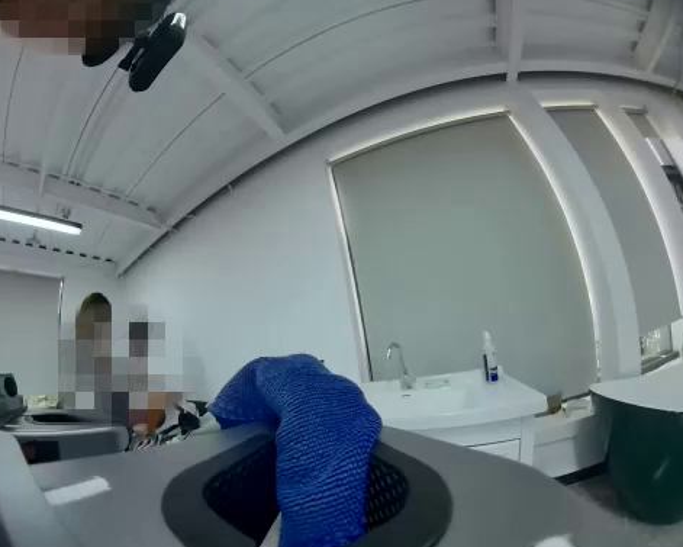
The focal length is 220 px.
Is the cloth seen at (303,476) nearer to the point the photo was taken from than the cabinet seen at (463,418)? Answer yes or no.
Yes.
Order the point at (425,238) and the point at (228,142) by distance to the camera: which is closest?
The point at (425,238).
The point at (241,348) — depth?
Around 157 centimeters.
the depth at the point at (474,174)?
Around 141 centimeters.
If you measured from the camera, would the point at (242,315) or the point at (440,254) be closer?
The point at (440,254).
